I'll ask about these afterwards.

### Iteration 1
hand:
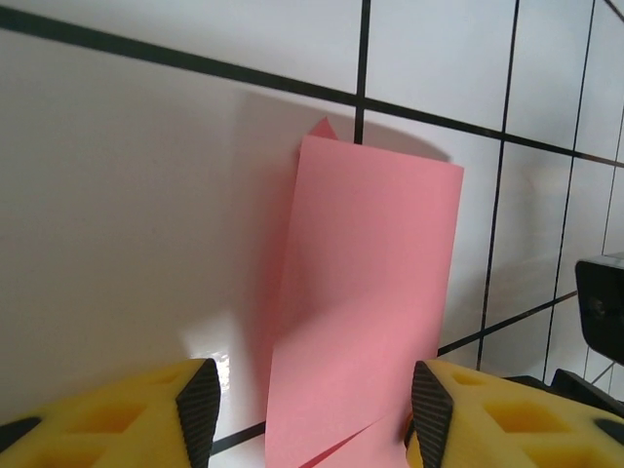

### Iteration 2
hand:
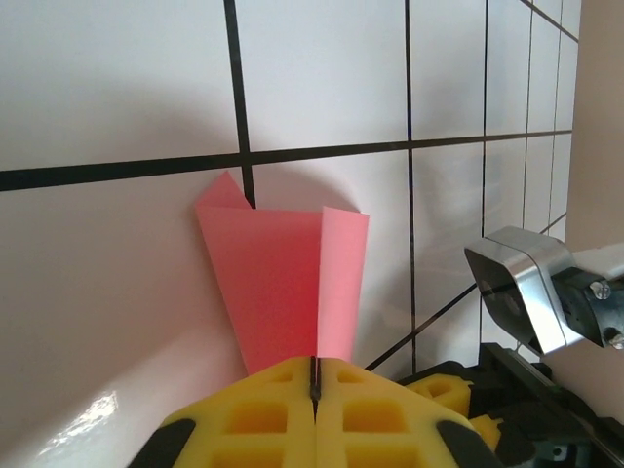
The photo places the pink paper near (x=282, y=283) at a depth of 122 mm.
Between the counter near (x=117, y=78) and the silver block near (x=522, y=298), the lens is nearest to the counter.
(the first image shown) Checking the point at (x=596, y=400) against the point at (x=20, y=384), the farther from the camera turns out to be the point at (x=596, y=400).
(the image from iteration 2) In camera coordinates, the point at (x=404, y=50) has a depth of 176 mm.
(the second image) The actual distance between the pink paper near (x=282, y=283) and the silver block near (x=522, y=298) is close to 92 mm.
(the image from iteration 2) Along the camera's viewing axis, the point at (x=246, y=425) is 73 mm out.
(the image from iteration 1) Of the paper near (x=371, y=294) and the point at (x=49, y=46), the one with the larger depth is the paper near (x=371, y=294).
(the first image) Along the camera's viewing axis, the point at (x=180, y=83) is 88 mm out.
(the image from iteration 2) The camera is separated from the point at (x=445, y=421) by 63 mm.
